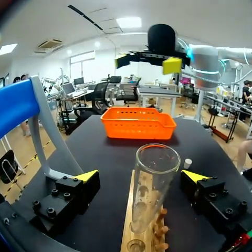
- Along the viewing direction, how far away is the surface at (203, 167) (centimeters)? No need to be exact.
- About 27 cm.
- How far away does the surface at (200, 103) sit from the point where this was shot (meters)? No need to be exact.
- It's roughly 2.00 m from the lens.
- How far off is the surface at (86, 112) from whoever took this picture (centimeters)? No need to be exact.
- I'd say 159 cm.
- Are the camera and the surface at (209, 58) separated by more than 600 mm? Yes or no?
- no
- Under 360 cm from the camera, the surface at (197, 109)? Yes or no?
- yes
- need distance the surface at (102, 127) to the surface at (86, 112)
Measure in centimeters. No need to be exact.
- Best guess: 116 cm.
